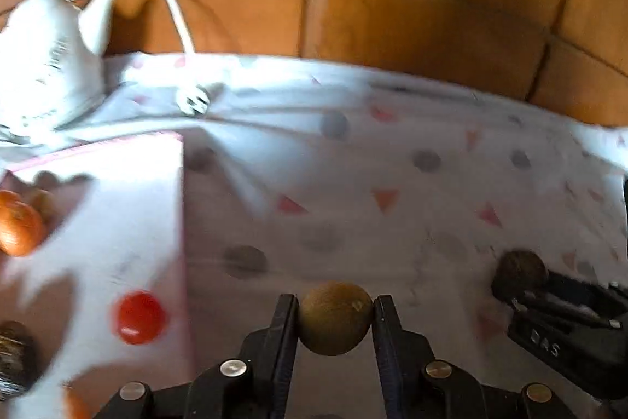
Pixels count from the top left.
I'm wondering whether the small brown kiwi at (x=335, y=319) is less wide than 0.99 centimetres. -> Nope.
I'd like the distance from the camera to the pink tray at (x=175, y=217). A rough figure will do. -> Along the camera's viewing axis, the pink tray at (x=175, y=217) is 8 inches out.
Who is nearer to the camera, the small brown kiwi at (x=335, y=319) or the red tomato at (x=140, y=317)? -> The nearer to the camera, of the small brown kiwi at (x=335, y=319) and the red tomato at (x=140, y=317), is the small brown kiwi.
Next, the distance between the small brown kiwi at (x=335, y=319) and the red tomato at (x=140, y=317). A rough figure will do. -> Measured point to point, the small brown kiwi at (x=335, y=319) and the red tomato at (x=140, y=317) are 4 inches apart.
